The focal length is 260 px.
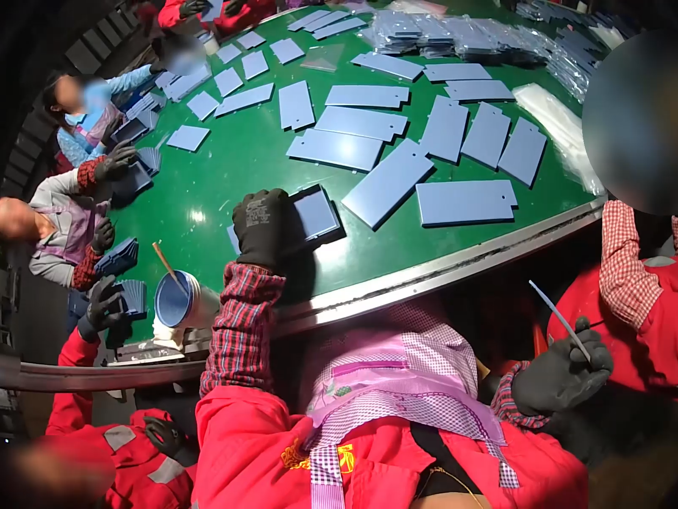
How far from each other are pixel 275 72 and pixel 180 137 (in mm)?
353

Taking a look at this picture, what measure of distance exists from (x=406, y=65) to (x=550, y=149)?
414 millimetres

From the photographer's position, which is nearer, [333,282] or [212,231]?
[333,282]

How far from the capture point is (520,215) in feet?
1.25

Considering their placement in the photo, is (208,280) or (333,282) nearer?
(333,282)

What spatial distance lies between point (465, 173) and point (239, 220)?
0.40 meters

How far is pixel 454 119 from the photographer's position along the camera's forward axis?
45.5cm

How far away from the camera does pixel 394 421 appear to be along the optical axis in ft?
0.77

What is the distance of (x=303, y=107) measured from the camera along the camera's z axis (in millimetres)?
545

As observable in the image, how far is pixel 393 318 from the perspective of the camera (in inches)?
19.45

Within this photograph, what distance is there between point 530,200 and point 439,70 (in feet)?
1.33

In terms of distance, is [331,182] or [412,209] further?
[331,182]

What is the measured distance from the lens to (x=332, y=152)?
48.4 cm

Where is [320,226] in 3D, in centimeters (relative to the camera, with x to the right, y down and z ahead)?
(-3.0, -4.5, 42.4)

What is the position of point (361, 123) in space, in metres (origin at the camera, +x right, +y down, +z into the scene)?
(0.044, -0.271, 0.490)

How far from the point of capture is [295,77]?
0.61 meters

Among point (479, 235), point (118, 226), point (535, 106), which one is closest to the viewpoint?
point (479, 235)

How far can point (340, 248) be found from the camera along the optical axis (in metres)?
0.43

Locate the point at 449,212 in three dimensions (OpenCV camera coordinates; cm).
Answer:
(18.0, -6.9, 39.8)

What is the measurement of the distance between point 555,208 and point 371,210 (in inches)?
14.37

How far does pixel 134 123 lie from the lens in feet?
2.20

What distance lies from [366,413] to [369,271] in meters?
0.23

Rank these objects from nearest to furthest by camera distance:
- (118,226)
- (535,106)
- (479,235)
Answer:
(479,235) → (535,106) → (118,226)
